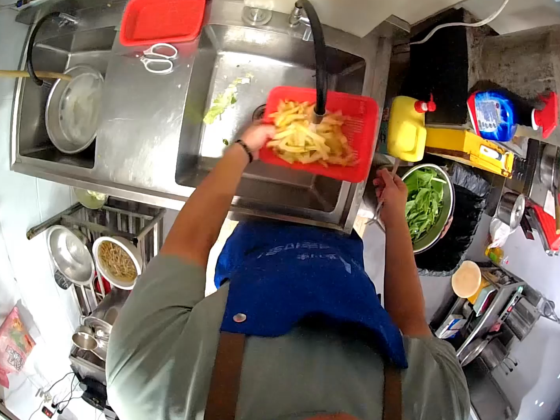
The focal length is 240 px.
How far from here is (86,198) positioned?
1096 millimetres

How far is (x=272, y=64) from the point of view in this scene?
80.7 cm

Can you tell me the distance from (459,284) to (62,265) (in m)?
2.933

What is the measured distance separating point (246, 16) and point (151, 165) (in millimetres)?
517

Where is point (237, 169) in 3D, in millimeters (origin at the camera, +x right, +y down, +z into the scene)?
(-94, -89, 522)

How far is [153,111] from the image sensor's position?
0.583 meters

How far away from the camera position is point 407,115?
62.1 centimetres

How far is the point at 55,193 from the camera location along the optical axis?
87.5 centimetres

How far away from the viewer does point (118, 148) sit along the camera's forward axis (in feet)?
1.954

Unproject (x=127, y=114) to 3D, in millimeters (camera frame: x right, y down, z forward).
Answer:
(-446, -280, 571)

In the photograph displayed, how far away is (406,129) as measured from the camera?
24.62 inches

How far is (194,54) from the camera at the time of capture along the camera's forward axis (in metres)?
0.544

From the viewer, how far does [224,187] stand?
489mm

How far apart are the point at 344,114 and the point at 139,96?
0.575m

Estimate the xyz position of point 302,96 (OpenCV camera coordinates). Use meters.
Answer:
(0.062, -0.287, 0.564)

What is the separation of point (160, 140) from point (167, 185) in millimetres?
136
